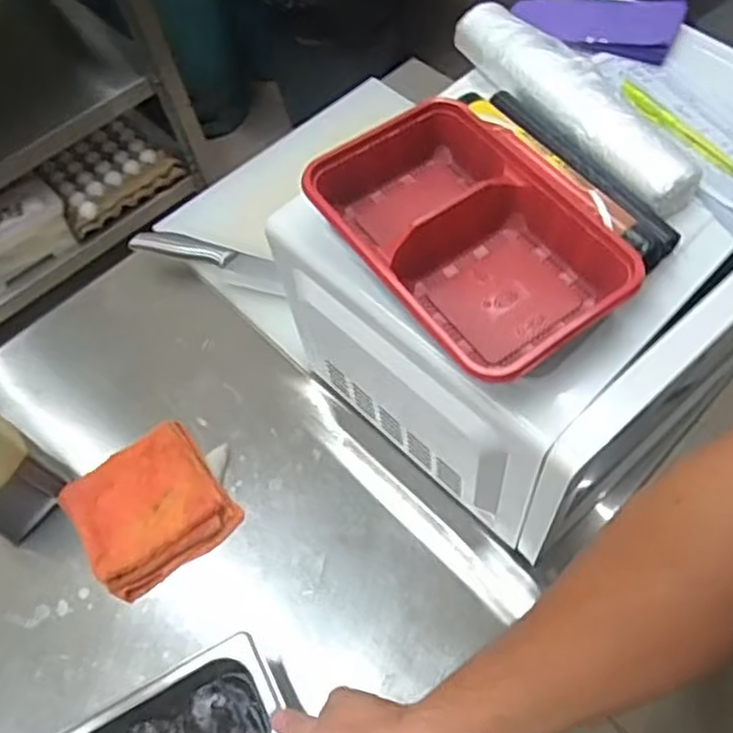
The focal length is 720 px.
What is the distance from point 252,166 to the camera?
2.810 ft

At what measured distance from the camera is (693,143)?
52.8cm

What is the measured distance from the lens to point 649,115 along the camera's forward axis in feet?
1.76

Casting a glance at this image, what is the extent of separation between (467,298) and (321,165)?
0.452ft

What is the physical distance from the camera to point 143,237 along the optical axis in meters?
0.80

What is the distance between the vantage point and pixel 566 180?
48.6cm

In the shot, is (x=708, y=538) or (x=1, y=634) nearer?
(x=708, y=538)

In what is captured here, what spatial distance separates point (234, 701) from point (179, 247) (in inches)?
18.19

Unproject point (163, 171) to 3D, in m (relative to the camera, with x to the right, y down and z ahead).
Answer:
(-0.454, -0.444, 1.662)

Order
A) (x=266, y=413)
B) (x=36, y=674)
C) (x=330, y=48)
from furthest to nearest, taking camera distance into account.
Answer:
(x=330, y=48) > (x=266, y=413) > (x=36, y=674)

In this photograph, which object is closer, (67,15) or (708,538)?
(708,538)

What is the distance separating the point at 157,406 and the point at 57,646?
8.97 inches

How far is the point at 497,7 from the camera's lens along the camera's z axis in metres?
0.59

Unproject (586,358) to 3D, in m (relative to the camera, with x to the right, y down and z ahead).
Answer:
(0.143, -0.006, 0.455)

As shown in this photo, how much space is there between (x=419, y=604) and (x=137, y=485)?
0.28 meters

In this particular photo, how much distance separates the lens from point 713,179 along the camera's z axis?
506 mm

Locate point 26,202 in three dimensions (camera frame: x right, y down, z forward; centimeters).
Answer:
(-68.5, -33.6, 152.0)

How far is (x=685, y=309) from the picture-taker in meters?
0.48

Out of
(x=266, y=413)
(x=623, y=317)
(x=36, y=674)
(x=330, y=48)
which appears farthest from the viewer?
(x=330, y=48)

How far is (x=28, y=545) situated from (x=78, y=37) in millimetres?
1538

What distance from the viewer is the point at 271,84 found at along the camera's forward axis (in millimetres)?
1974

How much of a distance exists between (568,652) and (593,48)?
0.49m

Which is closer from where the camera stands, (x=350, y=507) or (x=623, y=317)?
(x=623, y=317)
